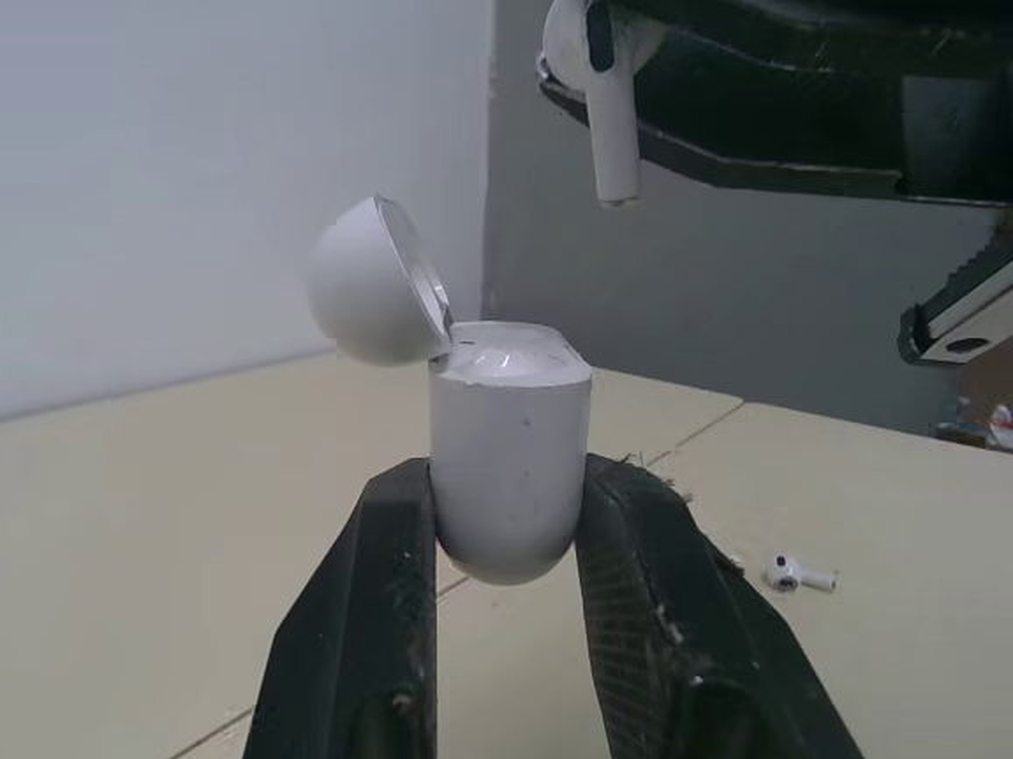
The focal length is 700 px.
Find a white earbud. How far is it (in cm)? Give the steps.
Pixel: (788, 573)
Edge pixels: (769, 567), (828, 591)
Span in the image = √((828 − 769)² + (591 − 567)²) = 64 px
Real span ≈ 3.0 cm
Depth = focal length × real span / span in the image = 700 × 3.0 / 64 = 32.8 cm
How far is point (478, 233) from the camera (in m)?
0.901
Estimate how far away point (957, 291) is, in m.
0.098
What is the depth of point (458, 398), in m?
0.081
